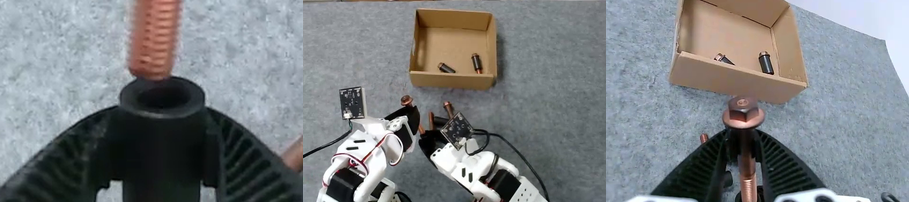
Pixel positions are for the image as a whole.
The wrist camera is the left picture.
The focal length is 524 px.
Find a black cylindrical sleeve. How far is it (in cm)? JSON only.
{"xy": [161, 190], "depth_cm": 12.1}
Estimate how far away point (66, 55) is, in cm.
26.2
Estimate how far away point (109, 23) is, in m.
0.269
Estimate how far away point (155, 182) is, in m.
0.120
